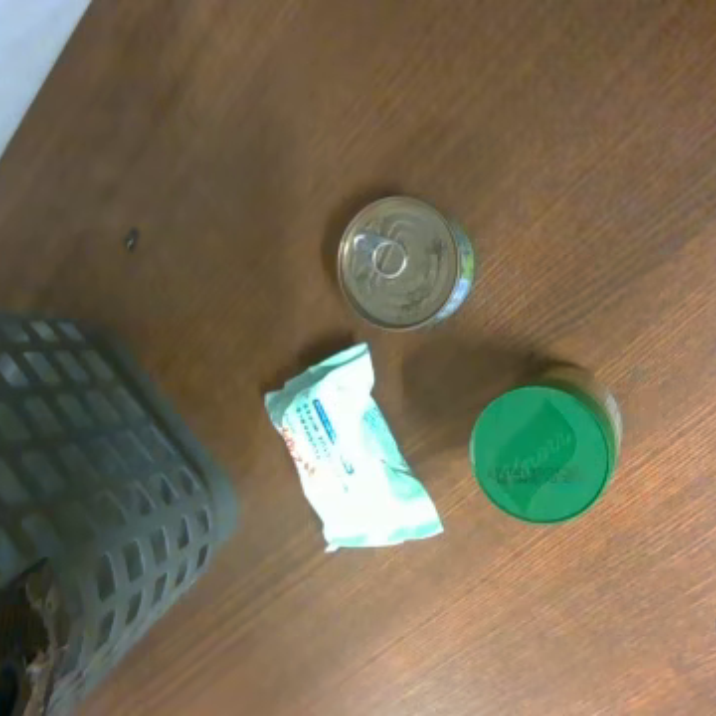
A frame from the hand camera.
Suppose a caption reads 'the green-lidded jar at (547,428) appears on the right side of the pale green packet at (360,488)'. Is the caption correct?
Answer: yes
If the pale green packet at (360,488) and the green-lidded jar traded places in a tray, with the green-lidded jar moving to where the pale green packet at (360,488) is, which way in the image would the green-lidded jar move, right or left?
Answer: left
